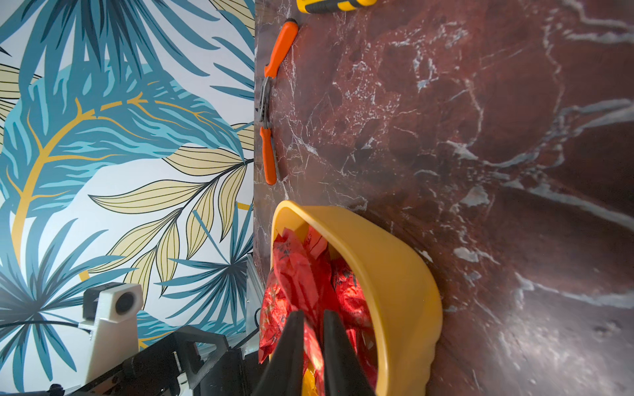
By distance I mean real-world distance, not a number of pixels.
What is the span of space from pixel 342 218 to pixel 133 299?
25.9 cm

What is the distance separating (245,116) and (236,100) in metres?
0.041

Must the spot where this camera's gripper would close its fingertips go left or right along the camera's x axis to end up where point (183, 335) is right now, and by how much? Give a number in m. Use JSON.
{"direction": "left", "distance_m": 0.160}

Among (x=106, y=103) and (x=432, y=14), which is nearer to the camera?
(x=432, y=14)

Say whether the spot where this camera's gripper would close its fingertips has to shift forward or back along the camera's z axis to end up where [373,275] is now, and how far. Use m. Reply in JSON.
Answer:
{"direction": "forward", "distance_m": 0.021}

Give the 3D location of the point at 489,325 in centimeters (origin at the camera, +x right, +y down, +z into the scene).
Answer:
(9.7, 6.7, 12.2)

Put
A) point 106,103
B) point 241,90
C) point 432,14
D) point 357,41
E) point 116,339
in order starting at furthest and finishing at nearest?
point 241,90
point 106,103
point 116,339
point 357,41
point 432,14

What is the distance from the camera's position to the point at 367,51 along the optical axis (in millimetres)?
189

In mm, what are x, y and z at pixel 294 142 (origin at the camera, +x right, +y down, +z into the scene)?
(-26, -73, 334)

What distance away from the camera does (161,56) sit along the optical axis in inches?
18.48

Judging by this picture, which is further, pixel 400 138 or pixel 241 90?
pixel 241 90

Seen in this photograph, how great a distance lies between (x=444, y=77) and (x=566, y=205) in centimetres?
8.6

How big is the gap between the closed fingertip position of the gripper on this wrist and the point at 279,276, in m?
0.054

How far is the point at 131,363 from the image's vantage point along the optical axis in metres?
0.235

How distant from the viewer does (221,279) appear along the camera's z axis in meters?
0.674

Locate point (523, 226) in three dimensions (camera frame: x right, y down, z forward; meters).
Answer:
(0.102, 0.014, 0.106)

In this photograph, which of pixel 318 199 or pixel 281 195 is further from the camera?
pixel 281 195

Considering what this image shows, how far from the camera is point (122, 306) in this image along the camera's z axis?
242 millimetres

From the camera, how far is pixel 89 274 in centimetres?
51.0

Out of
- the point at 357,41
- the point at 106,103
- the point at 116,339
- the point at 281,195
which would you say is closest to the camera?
the point at 357,41

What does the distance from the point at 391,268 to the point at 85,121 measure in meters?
0.609

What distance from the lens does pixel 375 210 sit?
193 mm

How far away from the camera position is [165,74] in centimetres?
47.9

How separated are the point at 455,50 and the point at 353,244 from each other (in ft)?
0.392

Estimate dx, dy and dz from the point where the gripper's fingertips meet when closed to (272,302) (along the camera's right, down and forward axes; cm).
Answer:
(-3.5, 3.7, 10.0)

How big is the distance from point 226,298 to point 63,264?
383 mm

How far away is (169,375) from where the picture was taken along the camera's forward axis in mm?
267
